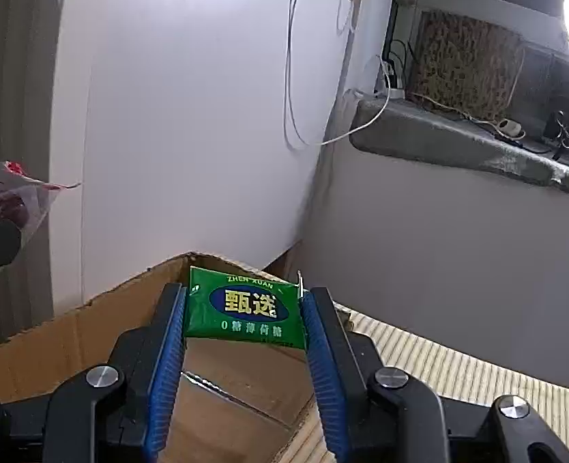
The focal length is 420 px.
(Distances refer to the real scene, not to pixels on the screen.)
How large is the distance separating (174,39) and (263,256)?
47.6 centimetres

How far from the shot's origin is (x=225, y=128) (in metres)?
0.48

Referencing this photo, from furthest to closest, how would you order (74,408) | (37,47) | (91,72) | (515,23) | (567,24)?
(515,23), (567,24), (91,72), (37,47), (74,408)

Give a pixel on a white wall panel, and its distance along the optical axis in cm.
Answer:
(198, 66), 39.1 cm

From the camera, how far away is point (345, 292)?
92.0 centimetres

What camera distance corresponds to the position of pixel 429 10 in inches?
49.85

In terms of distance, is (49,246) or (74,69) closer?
(74,69)

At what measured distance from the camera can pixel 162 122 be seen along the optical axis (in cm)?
37.2

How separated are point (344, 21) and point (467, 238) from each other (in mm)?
477

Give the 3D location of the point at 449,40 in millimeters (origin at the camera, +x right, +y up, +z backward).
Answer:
(581, 632, -1258)

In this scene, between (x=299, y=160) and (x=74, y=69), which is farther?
(x=299, y=160)

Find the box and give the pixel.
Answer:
[76,346]

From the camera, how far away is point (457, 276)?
0.81m

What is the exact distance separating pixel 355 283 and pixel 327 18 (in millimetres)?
540

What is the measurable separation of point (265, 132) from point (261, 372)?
35.7 centimetres

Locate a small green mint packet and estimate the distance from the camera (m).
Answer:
(244, 312), 0.113 m

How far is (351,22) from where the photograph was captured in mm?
742

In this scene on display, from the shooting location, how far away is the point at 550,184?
2.218 feet

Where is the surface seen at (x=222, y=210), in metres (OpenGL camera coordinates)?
(-0.082, 0.028, -0.556)

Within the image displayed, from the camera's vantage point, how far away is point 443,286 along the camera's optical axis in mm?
824
